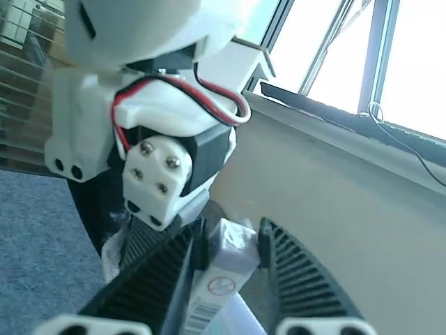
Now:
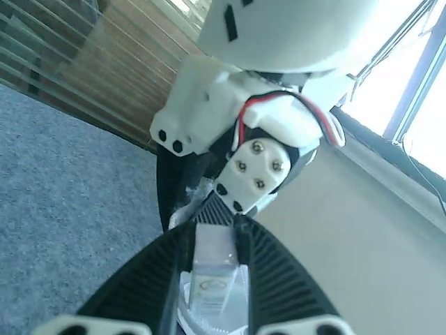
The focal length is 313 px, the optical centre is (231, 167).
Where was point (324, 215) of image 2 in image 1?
[316, 204]
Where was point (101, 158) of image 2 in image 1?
[74, 209]
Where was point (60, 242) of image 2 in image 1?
[39, 311]
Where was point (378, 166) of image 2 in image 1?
[353, 142]
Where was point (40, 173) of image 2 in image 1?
[6, 244]
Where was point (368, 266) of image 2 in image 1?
[371, 244]
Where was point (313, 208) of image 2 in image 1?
[304, 200]
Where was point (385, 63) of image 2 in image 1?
[339, 39]
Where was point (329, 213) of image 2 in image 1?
[320, 200]
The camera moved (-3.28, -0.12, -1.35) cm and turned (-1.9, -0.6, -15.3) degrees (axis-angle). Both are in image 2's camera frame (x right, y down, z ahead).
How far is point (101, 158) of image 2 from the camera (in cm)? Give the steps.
In image 1: (74, 209)
Lens distortion: small
Corrected for the turn = (74, 209) rotated by (1.9, 0.6, 15.3) degrees = (74, 156)
Disparity in x = 74 - 101 = -27 px
Pixels from centre = 74 - 231 = -157 px
Depth = (focal length * move right - pixels from centre * move ahead) / disparity = (313 * (-3.28) - (-157) * (-1.35)) / (-27) = (-1026.64 - 211.95) / (-27) = -1238.59 / (-27) = 45.9 cm
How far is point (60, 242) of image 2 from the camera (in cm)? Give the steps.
In image 1: (39, 311)
Lens distortion: small
Corrected for the turn = (39, 311) rotated by (1.9, 0.6, 15.3) degrees = (16, 244)
Disparity in x = 16 - 60 = -44 px
Pixels from centre = 16 - 231 = -215 px
Depth = (focal length * move right - pixels from centre * move ahead) / disparity = (313 * (-3.28) - (-215) * (-1.35)) / (-44) = (-1026.64 - 290.25) / (-44) = -1316.89 / (-44) = 29.9 cm
